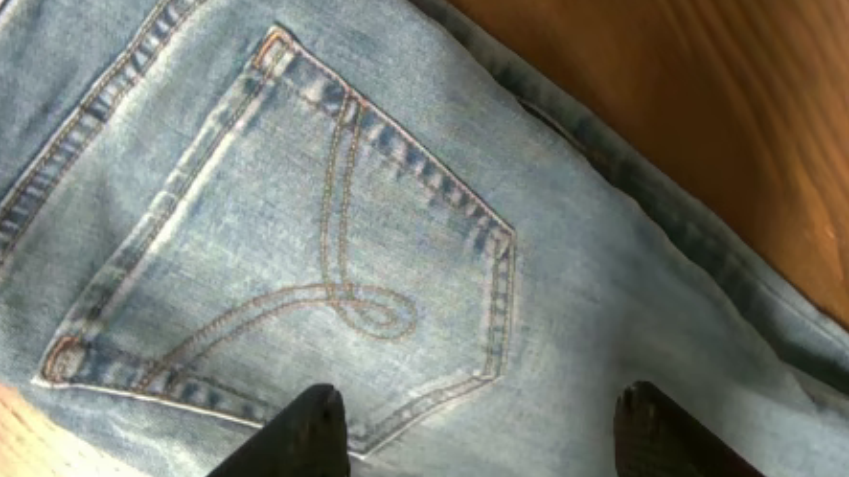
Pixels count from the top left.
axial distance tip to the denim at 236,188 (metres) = 0.123
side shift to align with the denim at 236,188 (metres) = left by 0.084
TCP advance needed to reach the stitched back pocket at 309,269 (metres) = 0.122
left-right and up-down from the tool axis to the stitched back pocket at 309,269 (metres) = left by 0.063, down by 0.052
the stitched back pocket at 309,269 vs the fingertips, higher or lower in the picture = higher
